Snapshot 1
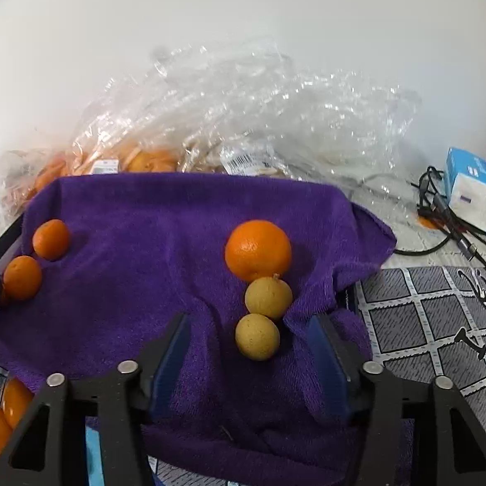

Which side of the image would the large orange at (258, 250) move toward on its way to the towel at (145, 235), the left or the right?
left

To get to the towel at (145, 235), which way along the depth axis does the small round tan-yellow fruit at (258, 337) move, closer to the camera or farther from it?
farther

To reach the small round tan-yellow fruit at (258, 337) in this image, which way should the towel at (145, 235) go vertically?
down

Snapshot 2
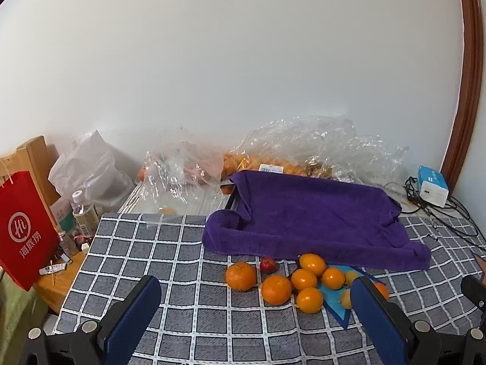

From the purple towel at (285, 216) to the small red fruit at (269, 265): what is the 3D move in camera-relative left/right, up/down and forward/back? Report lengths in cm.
left by 3.6, then down by 6.6, then back by 10.7

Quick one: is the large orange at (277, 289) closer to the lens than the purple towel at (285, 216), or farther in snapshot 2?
closer

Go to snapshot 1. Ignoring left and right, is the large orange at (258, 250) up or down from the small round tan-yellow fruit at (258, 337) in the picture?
up

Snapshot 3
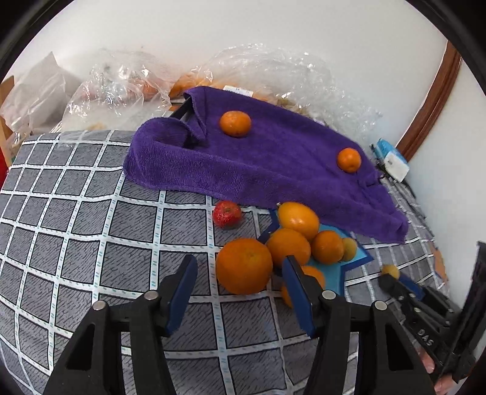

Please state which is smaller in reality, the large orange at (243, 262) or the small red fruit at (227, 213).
small red fruit

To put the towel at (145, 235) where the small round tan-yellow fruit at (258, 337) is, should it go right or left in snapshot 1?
right

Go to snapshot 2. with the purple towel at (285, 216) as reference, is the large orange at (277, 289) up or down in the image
down

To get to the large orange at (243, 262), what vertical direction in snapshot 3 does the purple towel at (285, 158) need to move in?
down

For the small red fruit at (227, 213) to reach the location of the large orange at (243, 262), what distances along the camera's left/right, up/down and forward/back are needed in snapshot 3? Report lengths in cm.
right by 1.2, then down by 3.0, then back by 3.1

